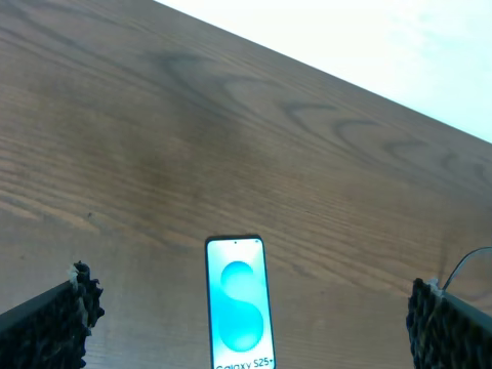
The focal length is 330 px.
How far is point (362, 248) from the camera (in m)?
0.49
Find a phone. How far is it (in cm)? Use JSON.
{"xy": [236, 267], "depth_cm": 40.5}
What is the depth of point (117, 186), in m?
0.39
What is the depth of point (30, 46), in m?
0.41
